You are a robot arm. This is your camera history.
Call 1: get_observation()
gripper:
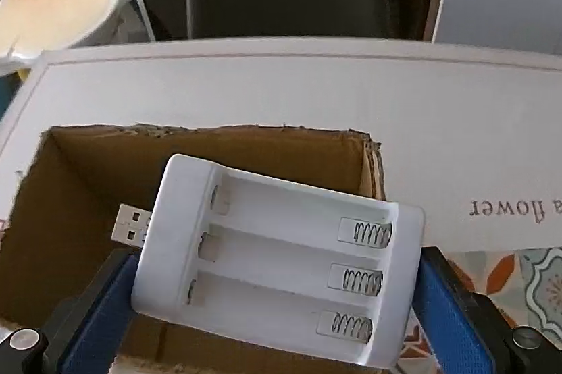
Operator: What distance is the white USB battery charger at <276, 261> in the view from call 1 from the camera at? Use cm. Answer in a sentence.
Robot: The camera is 10.8 cm from the white USB battery charger at <276, 261> in the view from call 1.
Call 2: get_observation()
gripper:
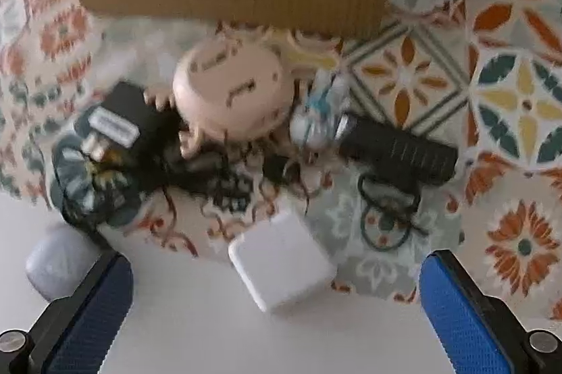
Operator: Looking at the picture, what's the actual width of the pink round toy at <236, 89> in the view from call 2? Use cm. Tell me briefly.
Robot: About 7.2 cm, judging by the image.
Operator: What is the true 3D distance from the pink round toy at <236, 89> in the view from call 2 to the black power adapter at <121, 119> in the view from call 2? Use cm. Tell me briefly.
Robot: Roughly 7.2 cm.
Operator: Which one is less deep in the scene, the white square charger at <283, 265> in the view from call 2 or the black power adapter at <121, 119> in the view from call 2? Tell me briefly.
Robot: The nearer one is the white square charger.
